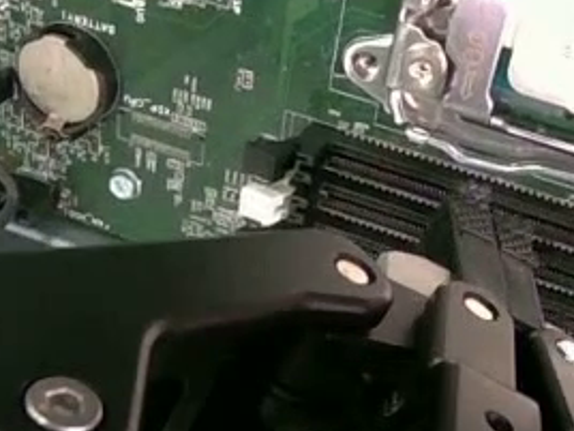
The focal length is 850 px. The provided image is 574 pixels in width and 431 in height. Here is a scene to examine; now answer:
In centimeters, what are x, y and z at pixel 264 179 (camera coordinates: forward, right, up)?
(17.5, -0.4, 0.7)

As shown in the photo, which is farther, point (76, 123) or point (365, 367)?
point (76, 123)

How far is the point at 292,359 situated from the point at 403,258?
0.034 metres

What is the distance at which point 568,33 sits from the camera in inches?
5.87

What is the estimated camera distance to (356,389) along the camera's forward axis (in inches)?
4.25

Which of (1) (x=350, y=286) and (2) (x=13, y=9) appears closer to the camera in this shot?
(1) (x=350, y=286)

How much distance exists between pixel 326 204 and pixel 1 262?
108 millimetres

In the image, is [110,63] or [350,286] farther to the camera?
[110,63]

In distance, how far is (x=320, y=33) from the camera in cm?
17.6

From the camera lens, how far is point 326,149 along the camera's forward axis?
0.180 metres

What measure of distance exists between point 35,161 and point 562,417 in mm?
157

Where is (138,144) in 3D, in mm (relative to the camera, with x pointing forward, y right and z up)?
(206, -34, 16)

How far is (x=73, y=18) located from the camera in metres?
0.197

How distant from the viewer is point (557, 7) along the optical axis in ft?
0.485

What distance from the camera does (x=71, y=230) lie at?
224 mm

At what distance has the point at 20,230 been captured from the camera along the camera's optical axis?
0.727 ft

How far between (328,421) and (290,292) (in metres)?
0.019
